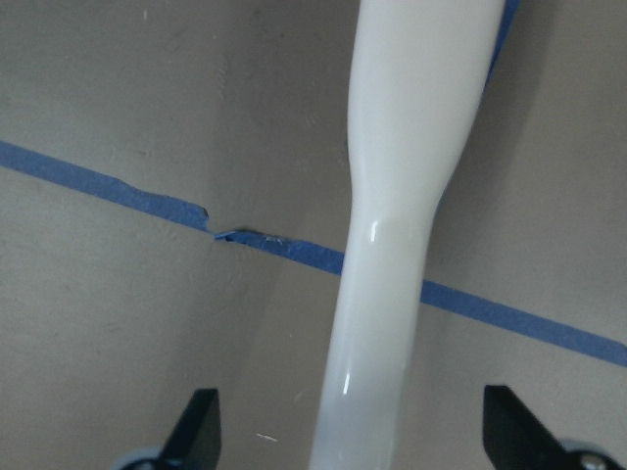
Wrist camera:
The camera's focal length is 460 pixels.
- what is distance of the spot at pixel (199, 388) to the camera
- ~20.5 centimetres
- From this vantage point, how far off is the spot at pixel (114, 278)?
- ~19.5 centimetres
- distance camera the spot at pixel (168, 95)
- ~17.7 centimetres
